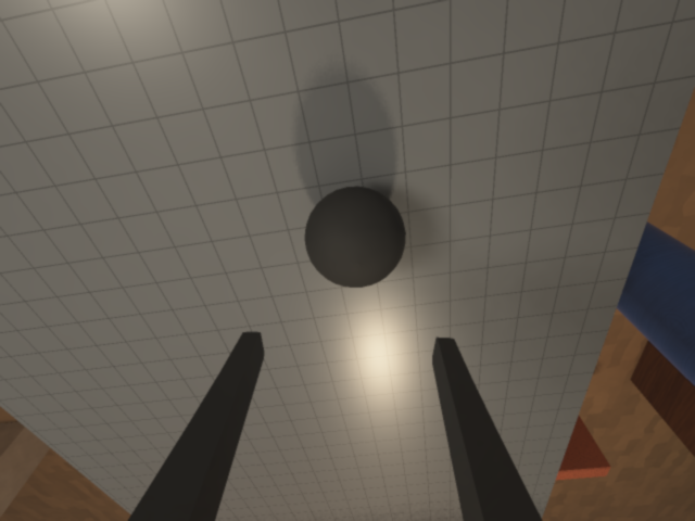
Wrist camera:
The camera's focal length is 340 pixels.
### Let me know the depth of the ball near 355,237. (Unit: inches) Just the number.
6.4

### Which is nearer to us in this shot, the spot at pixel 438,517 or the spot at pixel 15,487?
spot at pixel 438,517

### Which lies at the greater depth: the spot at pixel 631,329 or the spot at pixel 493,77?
spot at pixel 631,329

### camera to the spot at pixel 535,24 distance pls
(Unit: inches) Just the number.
6.3

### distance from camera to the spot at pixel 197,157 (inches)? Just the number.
7.6

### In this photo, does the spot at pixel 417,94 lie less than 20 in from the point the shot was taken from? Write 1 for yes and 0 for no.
1

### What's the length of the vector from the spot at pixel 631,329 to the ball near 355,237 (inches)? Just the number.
71.2

